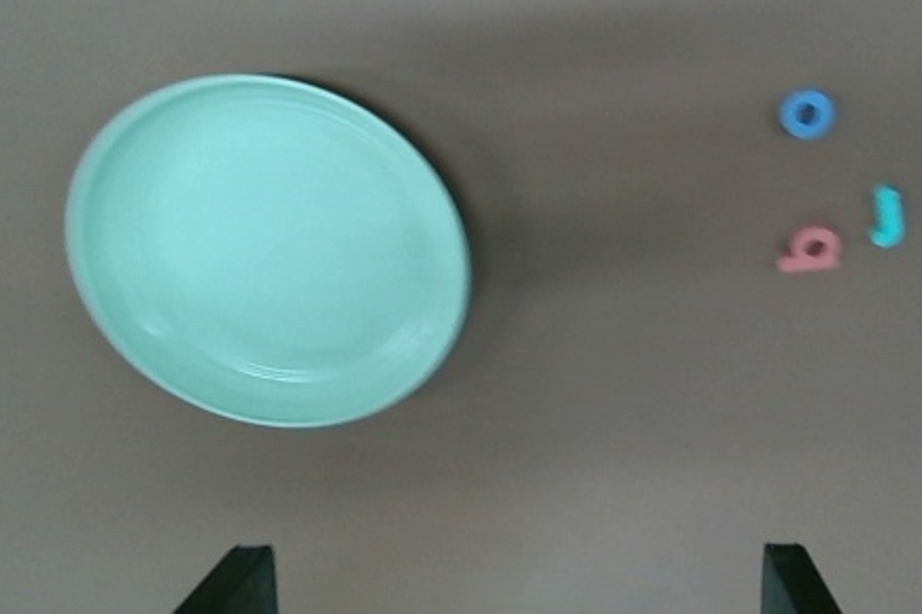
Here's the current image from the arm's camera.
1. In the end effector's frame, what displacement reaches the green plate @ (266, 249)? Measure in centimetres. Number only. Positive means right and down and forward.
(-15.4, -3.9, 27.9)
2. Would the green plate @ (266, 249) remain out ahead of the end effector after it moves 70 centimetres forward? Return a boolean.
False
